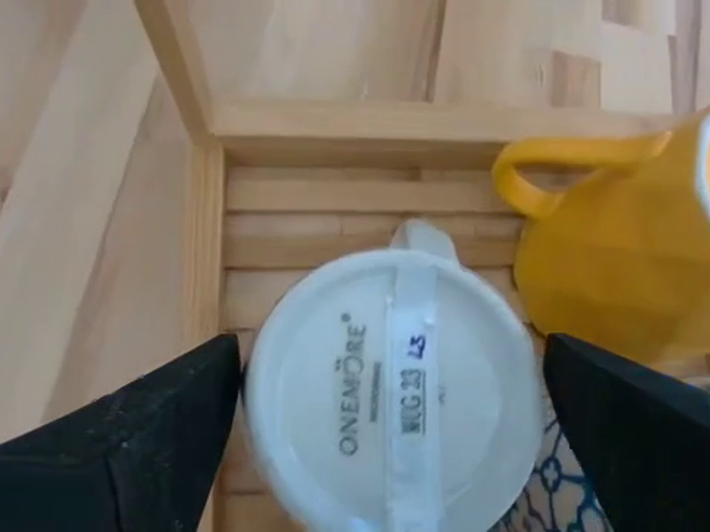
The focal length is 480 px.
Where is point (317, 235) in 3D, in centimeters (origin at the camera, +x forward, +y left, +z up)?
(22.2, 1.7, 1.4)

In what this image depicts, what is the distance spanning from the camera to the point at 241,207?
0.221 metres

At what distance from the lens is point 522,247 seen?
0.224 m

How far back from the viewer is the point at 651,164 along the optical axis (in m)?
0.151

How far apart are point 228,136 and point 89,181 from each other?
7.0 centimetres

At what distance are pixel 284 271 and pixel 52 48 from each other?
162mm

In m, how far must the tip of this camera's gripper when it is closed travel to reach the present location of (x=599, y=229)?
0.105

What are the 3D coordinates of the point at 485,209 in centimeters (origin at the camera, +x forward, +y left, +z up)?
(23.3, -6.3, 2.7)

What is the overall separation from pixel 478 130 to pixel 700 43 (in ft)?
0.572

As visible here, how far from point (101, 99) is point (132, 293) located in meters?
0.098

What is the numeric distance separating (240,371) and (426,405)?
4.0 cm

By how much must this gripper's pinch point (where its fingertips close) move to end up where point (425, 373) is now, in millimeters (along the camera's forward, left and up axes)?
(-10, -4, -3)

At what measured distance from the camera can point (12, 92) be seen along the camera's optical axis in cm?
22.6

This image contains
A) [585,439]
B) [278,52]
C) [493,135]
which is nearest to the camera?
[585,439]

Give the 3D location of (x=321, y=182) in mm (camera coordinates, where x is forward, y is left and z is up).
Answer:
(228, 16, 39)

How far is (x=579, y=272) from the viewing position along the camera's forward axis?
184 millimetres

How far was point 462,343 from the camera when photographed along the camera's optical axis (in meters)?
0.102

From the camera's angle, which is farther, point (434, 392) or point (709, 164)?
point (709, 164)

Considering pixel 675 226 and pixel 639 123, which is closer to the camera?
pixel 675 226

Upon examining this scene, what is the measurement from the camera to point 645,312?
0.165m

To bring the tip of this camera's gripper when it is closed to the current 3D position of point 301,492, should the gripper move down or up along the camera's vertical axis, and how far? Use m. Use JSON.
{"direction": "down", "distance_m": 0.025}

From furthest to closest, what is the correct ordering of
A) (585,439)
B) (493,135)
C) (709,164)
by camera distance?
(493,135)
(709,164)
(585,439)

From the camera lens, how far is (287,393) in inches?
3.83

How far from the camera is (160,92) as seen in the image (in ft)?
0.769

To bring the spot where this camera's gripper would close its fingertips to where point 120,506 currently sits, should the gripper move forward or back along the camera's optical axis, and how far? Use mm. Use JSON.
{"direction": "back", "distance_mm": 47}

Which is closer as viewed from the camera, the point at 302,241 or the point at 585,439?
the point at 585,439

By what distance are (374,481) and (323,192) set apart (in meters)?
0.154
